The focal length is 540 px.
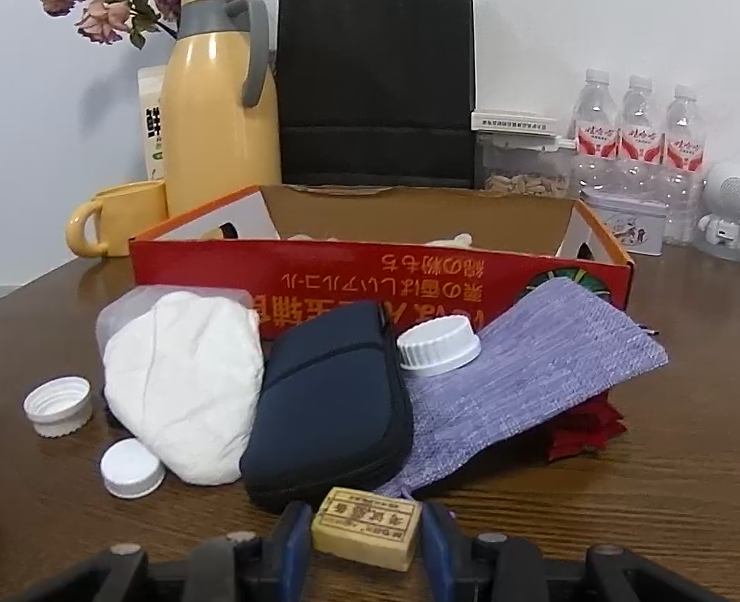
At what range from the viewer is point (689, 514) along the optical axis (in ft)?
0.621

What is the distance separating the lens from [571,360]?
0.202 metres

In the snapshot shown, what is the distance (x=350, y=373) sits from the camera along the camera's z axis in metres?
0.224

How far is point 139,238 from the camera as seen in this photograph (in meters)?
0.353

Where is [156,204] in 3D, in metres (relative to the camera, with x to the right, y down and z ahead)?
(-0.250, -0.121, 0.593)

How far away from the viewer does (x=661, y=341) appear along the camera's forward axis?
35.7 cm

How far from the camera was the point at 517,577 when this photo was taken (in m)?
0.076

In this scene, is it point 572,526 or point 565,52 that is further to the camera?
point 565,52

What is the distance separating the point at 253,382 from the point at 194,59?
0.434 m

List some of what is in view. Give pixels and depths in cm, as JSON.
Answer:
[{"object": "navy pouch", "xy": [330, 402], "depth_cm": 20.8}, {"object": "table", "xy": [726, 517], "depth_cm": 18.4}, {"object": "box", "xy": [381, 286], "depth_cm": 31.6}, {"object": "tan block", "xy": [366, 528], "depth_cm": 13.1}]

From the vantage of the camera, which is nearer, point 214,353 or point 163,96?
point 214,353

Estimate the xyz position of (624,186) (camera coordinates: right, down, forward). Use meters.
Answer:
(0.333, -0.162, 0.644)

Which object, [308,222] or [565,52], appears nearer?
[308,222]

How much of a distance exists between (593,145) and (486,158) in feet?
0.515

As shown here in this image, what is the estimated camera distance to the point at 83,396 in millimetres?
256

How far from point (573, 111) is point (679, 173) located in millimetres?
168

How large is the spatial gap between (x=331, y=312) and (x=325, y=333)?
27 mm

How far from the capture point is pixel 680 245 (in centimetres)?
64.5
